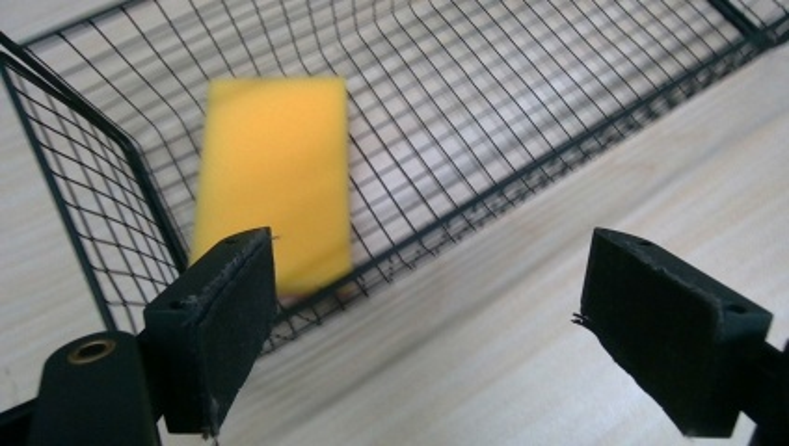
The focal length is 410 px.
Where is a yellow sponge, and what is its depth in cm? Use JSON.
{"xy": [274, 183], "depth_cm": 18.4}
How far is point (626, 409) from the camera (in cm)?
19.0
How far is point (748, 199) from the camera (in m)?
0.22
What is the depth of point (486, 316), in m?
0.20
